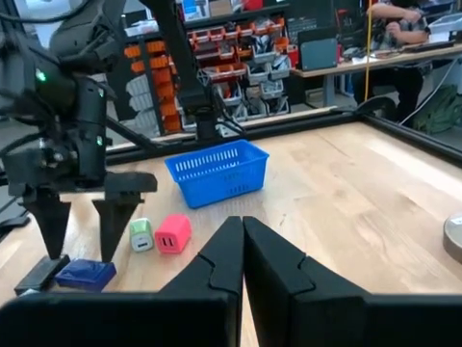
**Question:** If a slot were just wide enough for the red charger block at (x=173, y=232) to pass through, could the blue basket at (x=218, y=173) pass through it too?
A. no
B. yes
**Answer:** A.

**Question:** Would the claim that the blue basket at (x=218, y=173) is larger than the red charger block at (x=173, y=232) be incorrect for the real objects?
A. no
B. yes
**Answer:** A.

